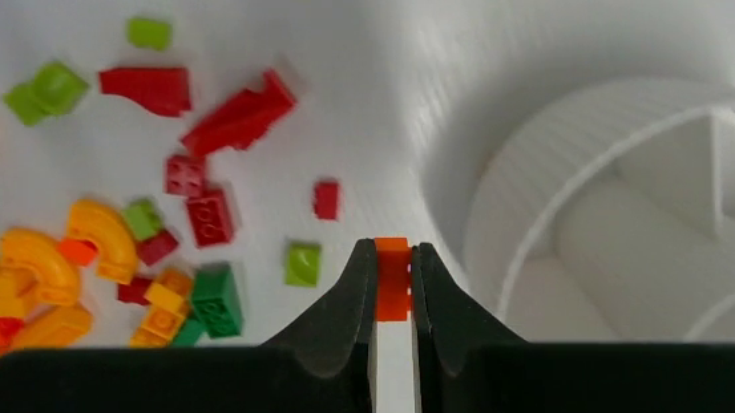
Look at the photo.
**Question:** Which horizontal direction in the camera image points from the yellow arch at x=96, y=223 toward the red lego brick at x=211, y=221: left or right?
**Answer:** right

**Question:** If this photo were printed and then turned round through a half circle, which side would the yellow arch be on, right or left?
**Answer:** right

**Question:** Where would the red lego brick at x=211, y=221 land, top or bottom, once the image is given a quarter-turn counterclockwise?
**Answer:** bottom

